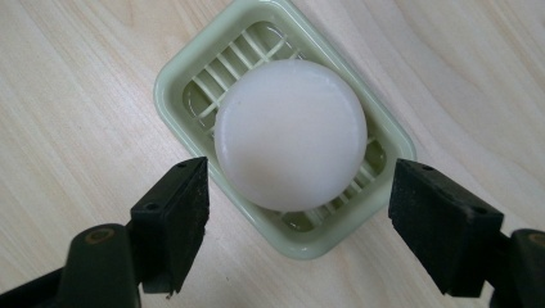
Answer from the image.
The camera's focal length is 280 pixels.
The distance from the camera to the pale green slatted tray is 14.3 cm.
The span of the white ball from edge to edge is 6.4 cm.
